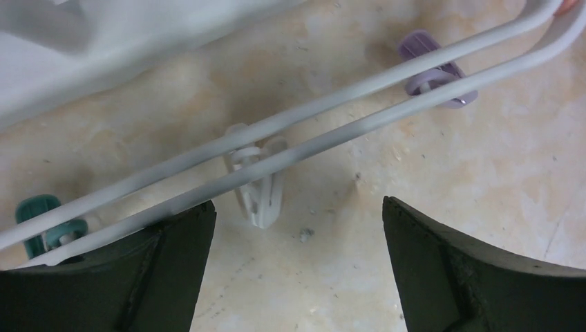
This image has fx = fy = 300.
[request] am i left of the white clip at pixel x=259, y=195
[reply] Nope.
[request] Is the purple clip at pixel x=418, y=44 left or right of the gripper, and by how much in m? Number only. Positive means right.
[reply] 0.062
[request] how far till the fingertips are even with the purple clip at pixel x=418, y=44
Give it in m. Number only.
[reply] 0.064
